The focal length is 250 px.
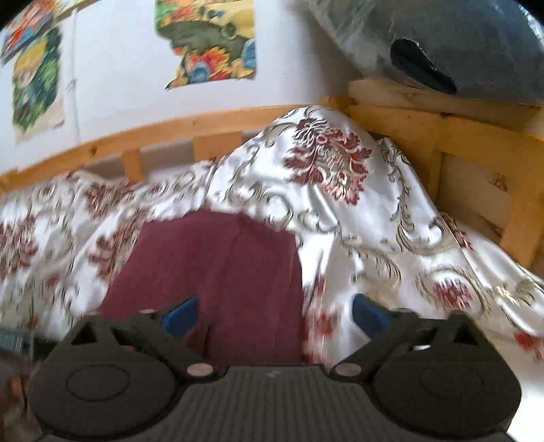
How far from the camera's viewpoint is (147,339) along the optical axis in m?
0.07

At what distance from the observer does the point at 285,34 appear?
0.50 meters

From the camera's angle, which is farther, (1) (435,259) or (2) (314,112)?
(2) (314,112)

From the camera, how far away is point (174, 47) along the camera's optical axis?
0.47 m

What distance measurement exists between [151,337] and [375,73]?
1.491ft

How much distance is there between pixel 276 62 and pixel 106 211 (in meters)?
0.55

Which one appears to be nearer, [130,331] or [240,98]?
[130,331]

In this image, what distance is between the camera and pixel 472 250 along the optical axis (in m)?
0.22

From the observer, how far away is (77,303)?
0.898ft

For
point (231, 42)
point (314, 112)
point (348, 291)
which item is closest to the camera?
point (348, 291)

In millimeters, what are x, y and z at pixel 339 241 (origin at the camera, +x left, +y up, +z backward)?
(-70, -6, -269)

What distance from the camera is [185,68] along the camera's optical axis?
0.51 metres

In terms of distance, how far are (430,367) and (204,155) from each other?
1.955 ft

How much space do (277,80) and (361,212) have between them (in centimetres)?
45.3

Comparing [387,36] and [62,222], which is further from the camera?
[62,222]

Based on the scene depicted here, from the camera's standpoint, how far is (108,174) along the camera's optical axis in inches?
21.87

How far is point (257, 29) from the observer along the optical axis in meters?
0.49

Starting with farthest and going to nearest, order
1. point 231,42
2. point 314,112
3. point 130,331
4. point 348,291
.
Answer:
point 231,42 > point 314,112 > point 348,291 > point 130,331

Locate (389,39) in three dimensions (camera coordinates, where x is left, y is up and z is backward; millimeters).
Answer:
(-145, 250, -223)

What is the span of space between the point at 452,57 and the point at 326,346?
280mm

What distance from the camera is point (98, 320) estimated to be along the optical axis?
0.235 ft

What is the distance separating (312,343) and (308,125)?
1.209 ft

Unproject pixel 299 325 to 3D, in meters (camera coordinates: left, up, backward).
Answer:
(-0.018, -0.069, -0.186)
